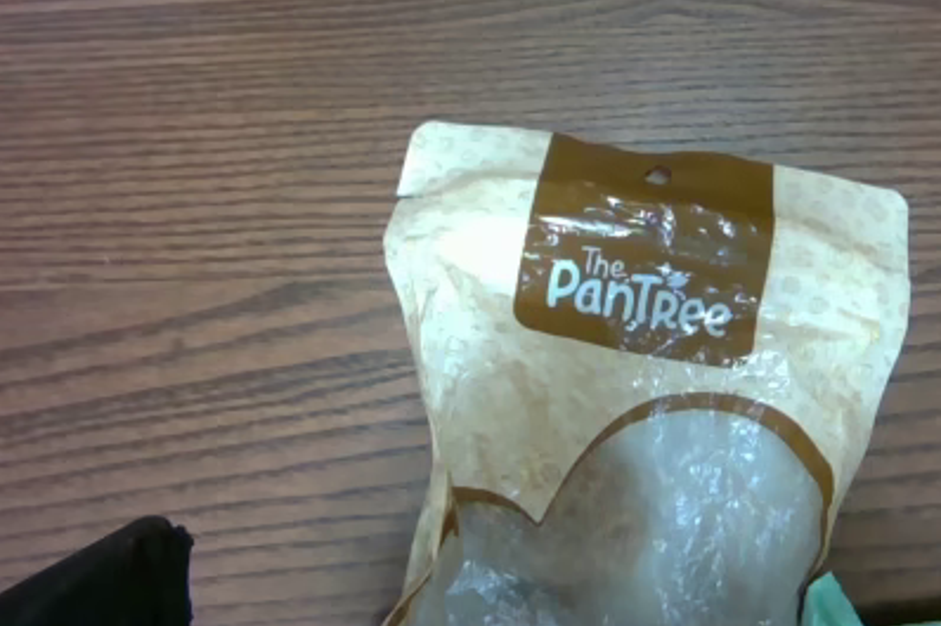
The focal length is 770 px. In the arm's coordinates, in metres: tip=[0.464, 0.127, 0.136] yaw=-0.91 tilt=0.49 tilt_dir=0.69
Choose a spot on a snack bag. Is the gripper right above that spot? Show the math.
Snack bag: at (656, 402)
Where the gripper would land: (597, 435)
Offset right in the picture ≈ 0.016 m
Offset up in the picture ≈ 0.008 m
Picture right, in the arm's axes = (cos(yaw), sin(yaw)) = (cos(-0.91), sin(-0.91)) = (0.614, -0.790)
Picture up, in the arm's axes = (-sin(yaw), cos(yaw)) = (0.790, 0.614)
Move = offset right × picture right + offset up × picture up = 0.016 × (0.614, -0.790) + 0.008 × (0.790, 0.614) = (0.016, -0.008) m
Goal = tip + move = (0.464, 0.127) + (0.016, -0.008) = (0.480, 0.119) m
Distance to move = √(0.016² + (-0.008)²) = 0.018 m
Lined up (within 0.02 m)? 0.018 < 0.02, so yes
